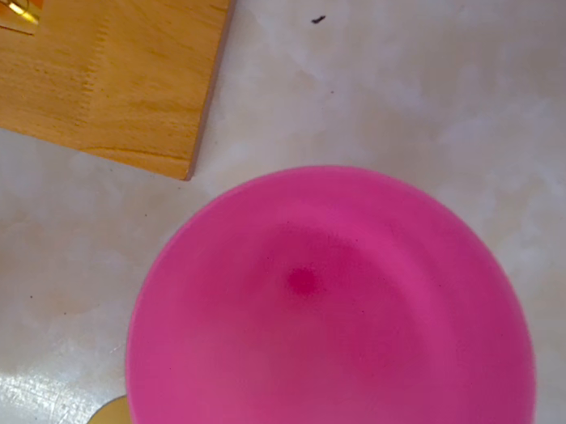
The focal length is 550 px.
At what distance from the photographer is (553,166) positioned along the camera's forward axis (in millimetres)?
281

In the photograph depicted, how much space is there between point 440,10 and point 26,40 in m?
0.206

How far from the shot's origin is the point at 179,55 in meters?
0.257

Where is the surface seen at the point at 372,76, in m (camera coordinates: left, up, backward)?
(-0.041, 0.063, -0.279)

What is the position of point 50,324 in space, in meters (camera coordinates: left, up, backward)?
(0.128, -0.058, -0.282)

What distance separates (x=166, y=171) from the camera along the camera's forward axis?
0.259 metres

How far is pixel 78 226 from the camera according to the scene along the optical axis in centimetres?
28.0

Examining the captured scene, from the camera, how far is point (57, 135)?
25.7 centimetres

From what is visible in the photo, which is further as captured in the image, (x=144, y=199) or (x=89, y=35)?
(x=144, y=199)

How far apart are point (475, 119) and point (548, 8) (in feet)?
0.190

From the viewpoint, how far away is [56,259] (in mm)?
280

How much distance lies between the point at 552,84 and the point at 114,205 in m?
0.221

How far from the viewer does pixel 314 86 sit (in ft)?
0.914

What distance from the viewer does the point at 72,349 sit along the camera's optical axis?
0.283 meters

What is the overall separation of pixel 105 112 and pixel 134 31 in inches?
1.55

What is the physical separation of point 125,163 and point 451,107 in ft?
0.528

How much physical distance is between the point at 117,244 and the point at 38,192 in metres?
0.052

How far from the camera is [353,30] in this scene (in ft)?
0.911

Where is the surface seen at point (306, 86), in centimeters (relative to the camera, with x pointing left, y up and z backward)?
(-0.9, 6.0, -27.8)
